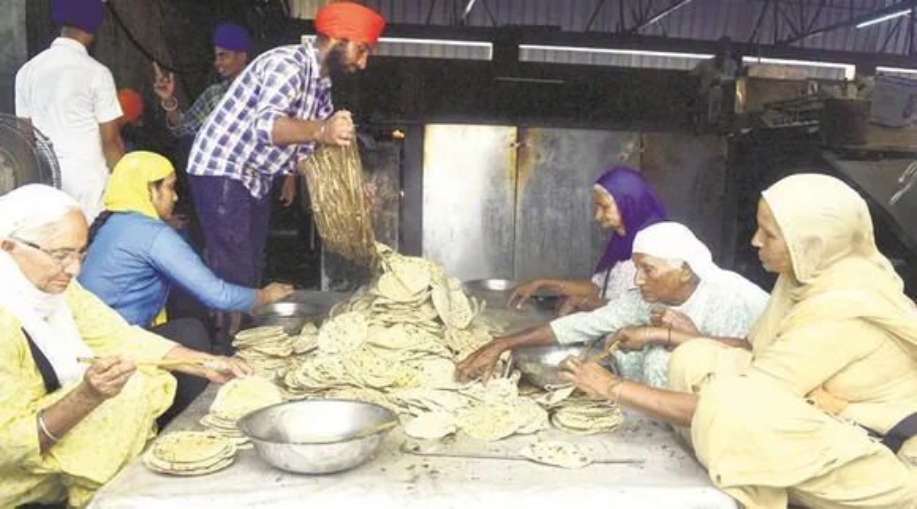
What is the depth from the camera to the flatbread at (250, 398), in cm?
246.3
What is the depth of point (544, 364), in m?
2.982
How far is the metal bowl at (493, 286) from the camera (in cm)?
509.4
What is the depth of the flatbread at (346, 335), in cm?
305.7
